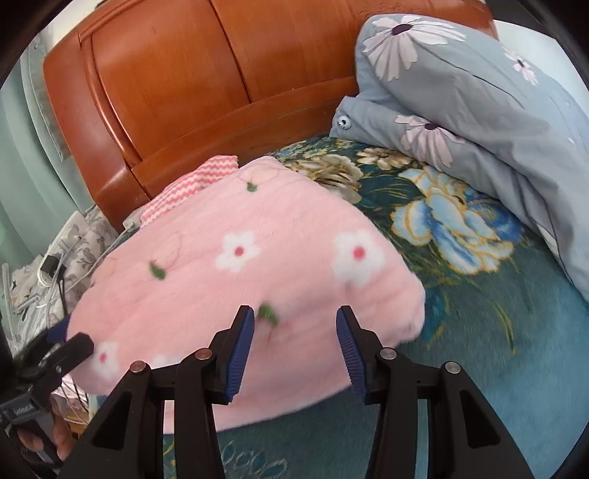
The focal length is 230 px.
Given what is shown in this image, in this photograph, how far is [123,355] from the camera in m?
0.113

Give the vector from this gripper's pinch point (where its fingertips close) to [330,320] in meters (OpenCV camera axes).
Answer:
(0.021, 0.003, 0.001)

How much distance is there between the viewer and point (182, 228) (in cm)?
18.2

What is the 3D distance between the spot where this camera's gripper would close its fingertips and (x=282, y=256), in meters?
0.040

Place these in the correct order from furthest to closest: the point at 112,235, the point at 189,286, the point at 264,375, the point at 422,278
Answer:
the point at 112,235, the point at 422,278, the point at 189,286, the point at 264,375

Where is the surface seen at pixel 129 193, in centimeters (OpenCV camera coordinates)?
(-37.3, -13.6, 39.9)

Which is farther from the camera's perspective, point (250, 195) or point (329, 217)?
point (250, 195)

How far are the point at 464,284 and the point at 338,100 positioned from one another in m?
0.470

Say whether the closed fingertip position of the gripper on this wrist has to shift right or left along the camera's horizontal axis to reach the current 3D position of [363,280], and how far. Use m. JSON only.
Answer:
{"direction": "right", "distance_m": 0.041}

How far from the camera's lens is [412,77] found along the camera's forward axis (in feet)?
0.809

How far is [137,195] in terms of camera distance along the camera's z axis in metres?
0.410

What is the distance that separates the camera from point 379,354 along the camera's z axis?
0.075 metres

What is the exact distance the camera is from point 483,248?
0.182 metres

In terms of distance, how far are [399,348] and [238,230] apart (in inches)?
6.22

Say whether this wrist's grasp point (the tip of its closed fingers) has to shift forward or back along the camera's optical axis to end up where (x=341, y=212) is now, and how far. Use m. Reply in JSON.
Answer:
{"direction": "forward", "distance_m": 0.024}

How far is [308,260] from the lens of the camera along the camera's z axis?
13.9 cm

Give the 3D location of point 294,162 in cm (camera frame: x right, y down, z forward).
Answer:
(0.1, -16.6, 39.1)

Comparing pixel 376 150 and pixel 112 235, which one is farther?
pixel 112 235

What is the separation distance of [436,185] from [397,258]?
209mm

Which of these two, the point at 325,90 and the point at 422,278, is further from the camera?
the point at 325,90

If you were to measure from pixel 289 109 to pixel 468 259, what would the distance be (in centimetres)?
43.9

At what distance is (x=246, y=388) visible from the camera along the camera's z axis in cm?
12.4

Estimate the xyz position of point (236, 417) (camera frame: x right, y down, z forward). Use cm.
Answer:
(-4.2, 11.9, 12.9)

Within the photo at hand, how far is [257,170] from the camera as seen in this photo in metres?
0.210

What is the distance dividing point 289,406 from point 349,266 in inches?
4.19

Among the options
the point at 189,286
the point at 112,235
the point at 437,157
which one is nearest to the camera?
the point at 189,286
